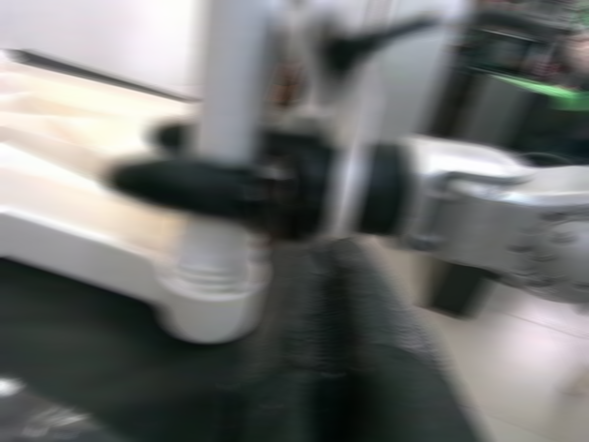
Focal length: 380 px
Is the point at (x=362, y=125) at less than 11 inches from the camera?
yes

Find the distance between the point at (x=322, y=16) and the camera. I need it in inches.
6.3 inches

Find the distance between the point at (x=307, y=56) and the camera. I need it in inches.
6.7 inches

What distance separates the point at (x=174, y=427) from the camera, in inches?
7.9 inches

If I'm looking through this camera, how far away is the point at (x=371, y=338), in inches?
2.4 inches

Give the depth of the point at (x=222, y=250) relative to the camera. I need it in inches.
8.8 inches

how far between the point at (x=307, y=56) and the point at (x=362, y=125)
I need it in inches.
1.6 inches

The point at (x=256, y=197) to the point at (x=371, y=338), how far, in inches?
5.1 inches

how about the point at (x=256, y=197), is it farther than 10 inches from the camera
no

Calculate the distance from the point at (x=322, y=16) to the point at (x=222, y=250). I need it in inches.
5.2 inches

